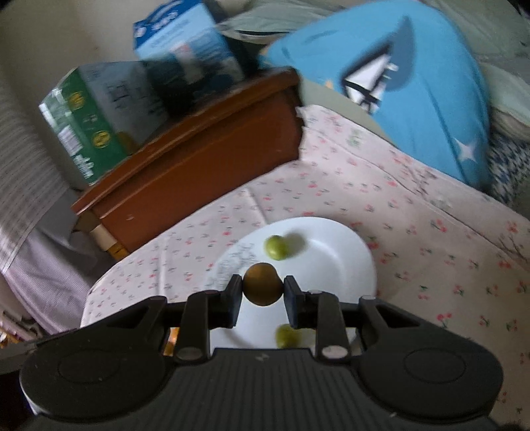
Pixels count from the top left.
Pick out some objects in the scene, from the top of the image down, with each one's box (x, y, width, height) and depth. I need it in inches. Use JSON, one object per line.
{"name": "blue pillow", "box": [261, 0, 229, 189], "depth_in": 5.5}
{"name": "blue box", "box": [134, 0, 111, 111], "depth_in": 19.4}
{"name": "light green pillow", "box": [217, 0, 127, 45], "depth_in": 14.6}
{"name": "green box", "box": [39, 62, 129, 123], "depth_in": 12.5}
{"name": "white plate", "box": [206, 217, 170, 134], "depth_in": 10.5}
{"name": "green grape", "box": [264, 235, 25, 26], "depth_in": 11.2}
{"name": "green grape", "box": [275, 324, 26, 25], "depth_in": 7.6}

